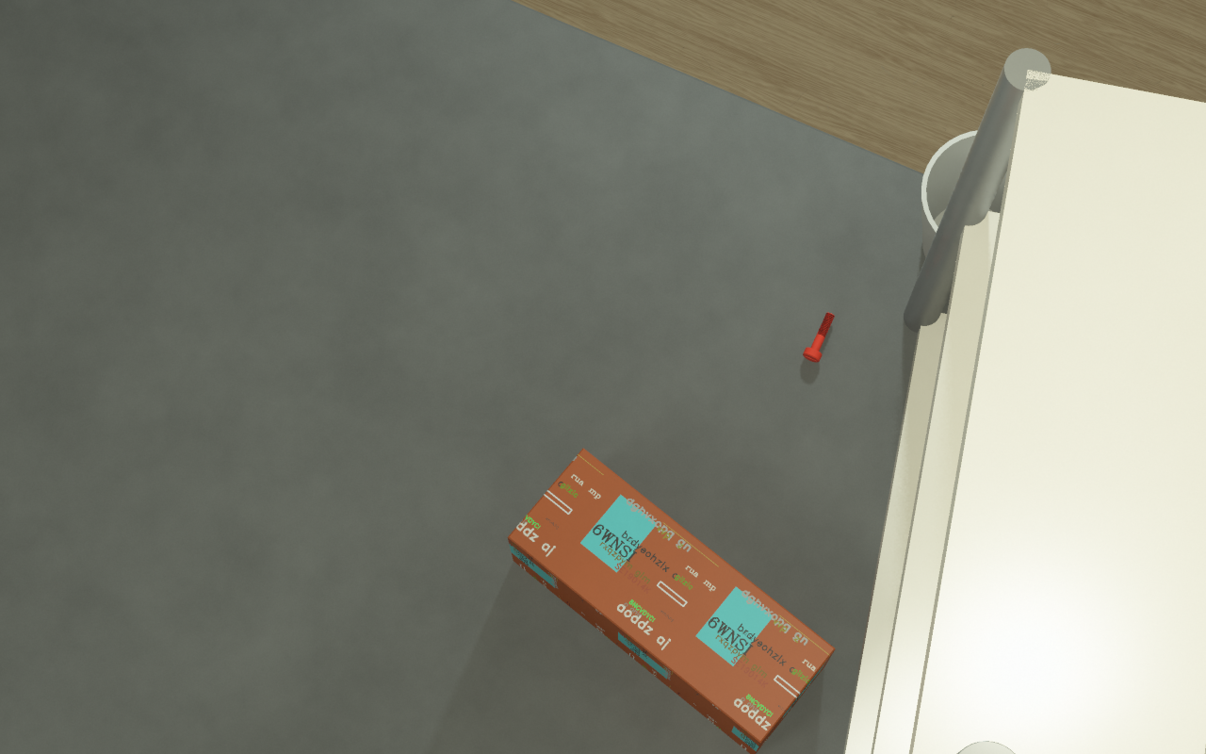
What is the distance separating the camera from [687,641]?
4.155 ft

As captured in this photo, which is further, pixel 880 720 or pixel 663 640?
pixel 663 640

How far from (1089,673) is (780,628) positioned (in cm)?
33.8

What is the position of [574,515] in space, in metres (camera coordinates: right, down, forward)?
(-0.017, 0.081, 1.287)

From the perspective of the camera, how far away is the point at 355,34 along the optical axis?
145.2 centimetres

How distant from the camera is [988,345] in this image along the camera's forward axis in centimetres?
98.9

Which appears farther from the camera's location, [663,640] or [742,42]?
[742,42]

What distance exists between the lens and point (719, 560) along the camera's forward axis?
1.279 metres

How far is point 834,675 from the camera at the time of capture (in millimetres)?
1333

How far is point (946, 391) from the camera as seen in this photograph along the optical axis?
117.4cm

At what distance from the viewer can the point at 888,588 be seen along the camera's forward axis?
133.2 cm

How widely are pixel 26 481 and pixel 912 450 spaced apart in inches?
21.73

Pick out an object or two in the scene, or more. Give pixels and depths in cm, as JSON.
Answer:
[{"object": "bolt", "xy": [819, 339], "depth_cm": 138.2}]

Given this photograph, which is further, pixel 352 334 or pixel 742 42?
pixel 742 42

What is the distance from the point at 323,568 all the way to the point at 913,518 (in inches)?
15.39

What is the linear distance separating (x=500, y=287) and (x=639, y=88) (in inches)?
6.46

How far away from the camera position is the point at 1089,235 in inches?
39.49

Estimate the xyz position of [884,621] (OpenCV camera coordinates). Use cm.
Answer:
(17.0, 14.8, 132.6)
